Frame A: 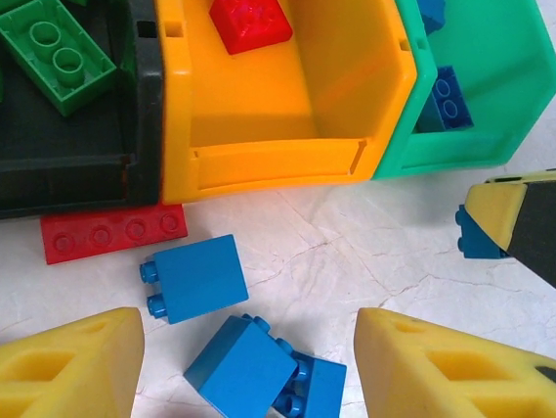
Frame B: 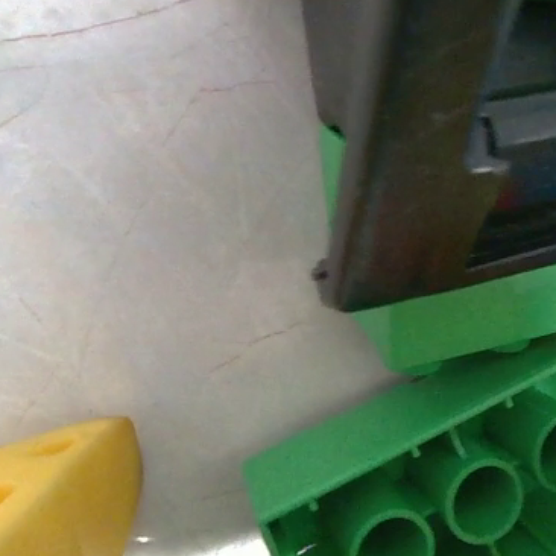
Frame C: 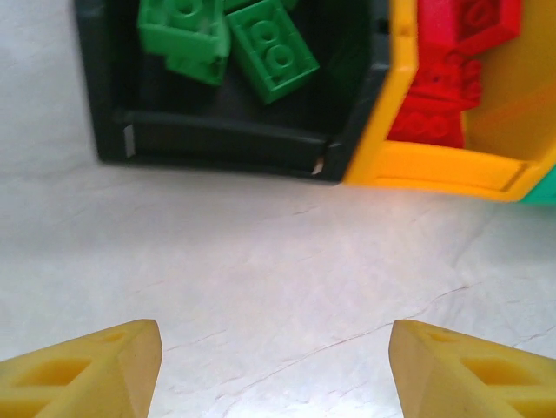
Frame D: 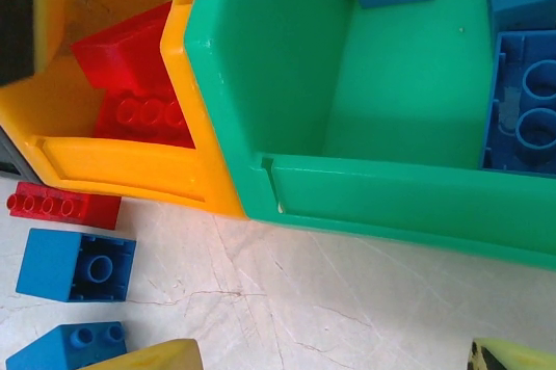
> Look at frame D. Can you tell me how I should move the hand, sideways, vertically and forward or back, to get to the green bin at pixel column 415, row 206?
0.023 m right, 0.021 m up, 0.038 m forward.
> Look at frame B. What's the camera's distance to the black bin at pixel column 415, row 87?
0.046 m.
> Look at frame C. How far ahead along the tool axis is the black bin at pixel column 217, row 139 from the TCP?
0.087 m.
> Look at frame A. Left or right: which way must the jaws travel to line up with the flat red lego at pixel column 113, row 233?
Left.
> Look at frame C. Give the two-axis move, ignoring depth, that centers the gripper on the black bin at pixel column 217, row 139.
0.026 m left, 0.033 m up.
